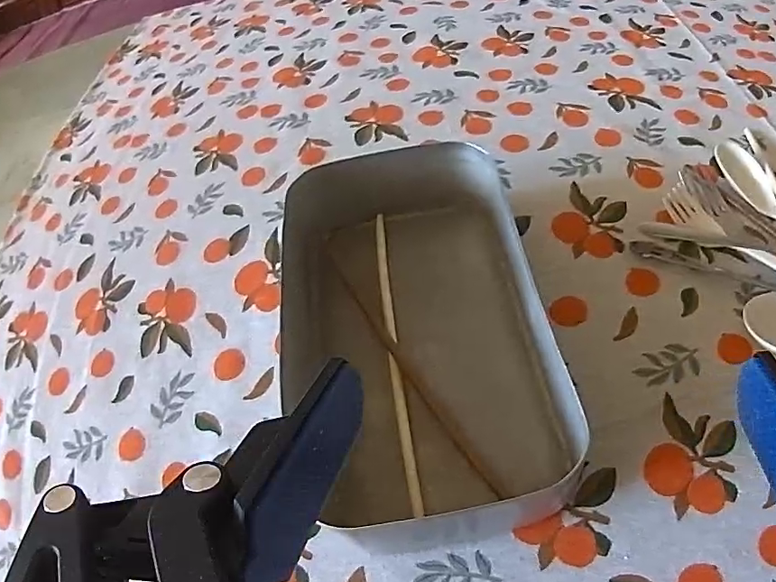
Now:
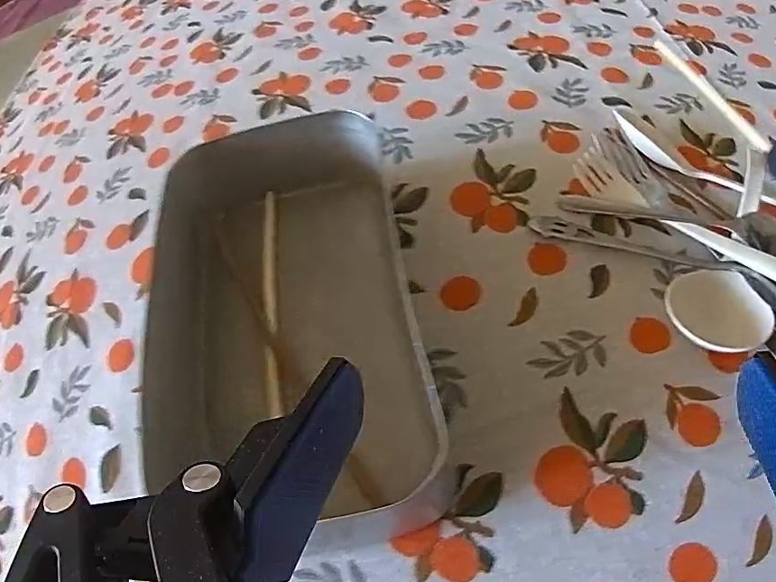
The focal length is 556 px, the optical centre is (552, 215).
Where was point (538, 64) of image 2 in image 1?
[617, 104]
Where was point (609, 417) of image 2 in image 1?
[704, 418]
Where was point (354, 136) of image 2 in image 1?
[468, 167]
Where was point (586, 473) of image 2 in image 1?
[688, 467]
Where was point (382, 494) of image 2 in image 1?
[509, 489]
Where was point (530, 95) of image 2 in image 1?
[613, 133]
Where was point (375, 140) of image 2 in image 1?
[490, 171]
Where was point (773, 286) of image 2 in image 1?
out of view
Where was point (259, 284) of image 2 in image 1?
[374, 300]
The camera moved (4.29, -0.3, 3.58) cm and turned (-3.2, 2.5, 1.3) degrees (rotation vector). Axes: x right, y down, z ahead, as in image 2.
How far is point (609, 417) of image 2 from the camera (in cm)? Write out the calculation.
Same point in image 1: (704, 418)
Lens distortion: too large to triangulate
Estimated depth ≈ 23.7 cm
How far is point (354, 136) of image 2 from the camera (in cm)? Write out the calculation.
Same point in image 1: (468, 167)
Lens distortion: too large to triangulate
Estimated depth ≈ 29.0 cm
